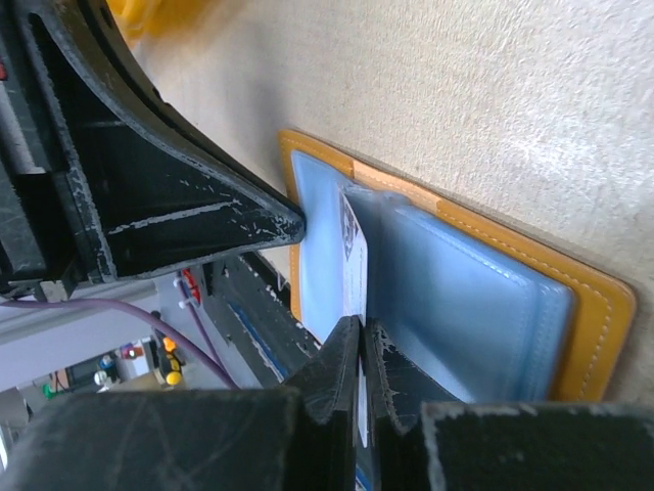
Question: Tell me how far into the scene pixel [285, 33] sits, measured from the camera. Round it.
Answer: About 0.18 metres.

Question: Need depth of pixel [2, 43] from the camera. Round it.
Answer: Estimated at 0.13 metres.

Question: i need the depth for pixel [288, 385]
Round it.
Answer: It's roughly 0.09 metres from the lens.

